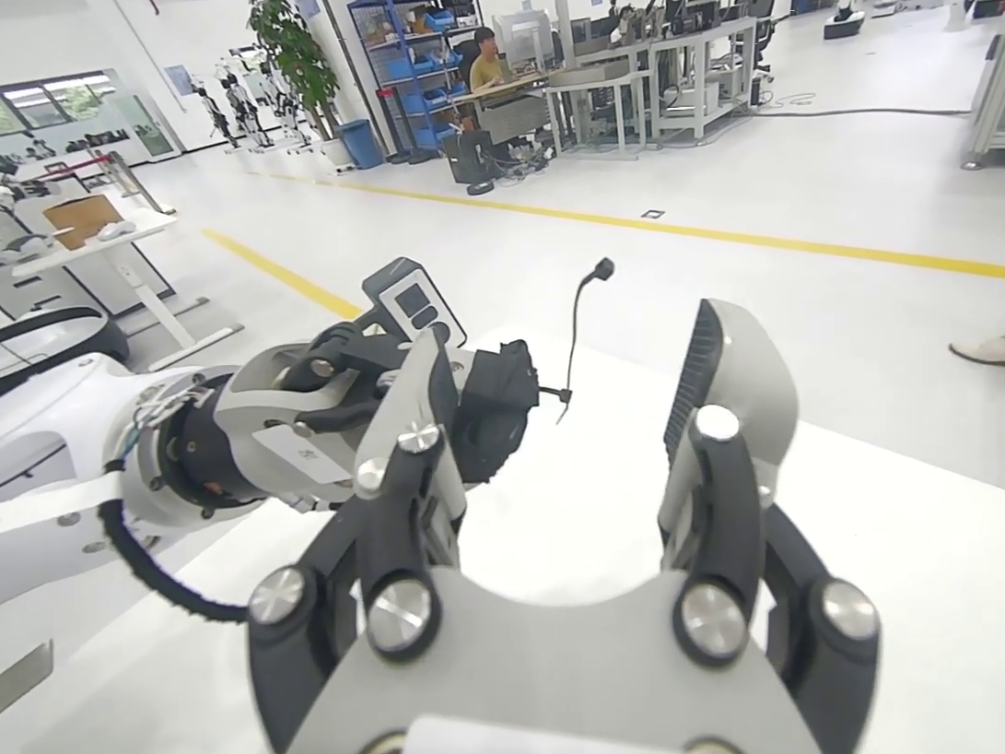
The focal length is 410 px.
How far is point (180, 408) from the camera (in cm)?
18.2
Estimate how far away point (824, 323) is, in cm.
154.7
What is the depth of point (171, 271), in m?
3.38
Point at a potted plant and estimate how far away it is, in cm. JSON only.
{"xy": [286, 38], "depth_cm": 448.3}
